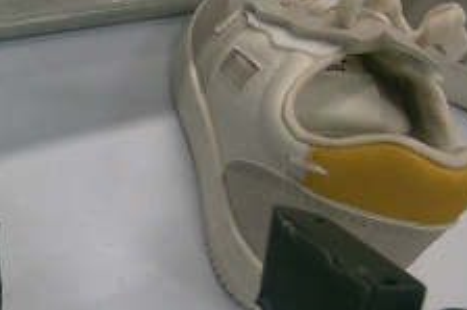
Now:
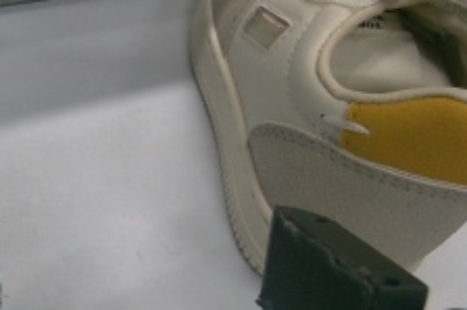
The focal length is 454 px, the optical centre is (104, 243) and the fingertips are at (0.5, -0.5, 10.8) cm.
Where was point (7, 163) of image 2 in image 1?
out of view
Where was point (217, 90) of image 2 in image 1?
[196, 124]
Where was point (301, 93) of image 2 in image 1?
[268, 134]
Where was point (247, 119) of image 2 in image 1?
[222, 154]
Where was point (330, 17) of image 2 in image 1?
[295, 64]
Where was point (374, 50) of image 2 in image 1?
[338, 92]
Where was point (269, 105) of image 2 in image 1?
[241, 143]
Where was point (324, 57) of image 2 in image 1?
[288, 101]
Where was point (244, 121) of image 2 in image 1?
[220, 156]
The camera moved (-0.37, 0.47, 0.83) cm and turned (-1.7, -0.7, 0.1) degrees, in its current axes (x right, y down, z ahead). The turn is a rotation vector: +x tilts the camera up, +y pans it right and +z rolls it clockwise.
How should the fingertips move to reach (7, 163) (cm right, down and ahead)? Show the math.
Match in image 1: out of view, so can't triangulate
Depth by eye ≈ 15.1 cm
Right of the camera = (x - centre x) × depth / focal length = (7 - 104) × 15.1 / 454 = -3.2 cm
Down from the camera = (y - centre y) × depth / focal length = (163 - 243) × 15.1 / 454 = -2.7 cm
From the fingertips = (right, down, depth) - fingertips = (-3.2, -2.7, 15.1) - (0.5, -0.5, 10.8) = (-3.7, -2.2, 4.3) cm
Between the fingers? no
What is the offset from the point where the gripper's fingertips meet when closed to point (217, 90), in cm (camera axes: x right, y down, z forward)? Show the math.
Match in image 1: (196, 124)
Lens distortion: small
Corrected for the turn = (196, 124) rotated by (1.7, 0.7, -0.1) degrees = (202, 109)
Shift in y = 109 - 90 = 19 px
Pixels from centre = 109 - 243 = -134 px
Depth = (focal length × move down - pixels from centre × move ahead) / shift = (454 × 0.47 - (-134) × 0.83) / 19 = (213.38 - (-111.22)) / 19 = 324.6 / 19 = 17.1 cm
Right of the camera = (x - centre x) × depth / focal length = (217 - 104) × 17.1 / 454 = 4.3 cm
Down from the camera = (y - centre y) × depth / focal length = (90 - 243) × 17.1 / 454 = -5.8 cm
From the fingertips = (right, down, depth) - fingertips = (4.3, -5.8, 17.1) - (0.5, -0.5, 10.8) = (3.8, -5.3, 6.3) cm
Between the fingers? no
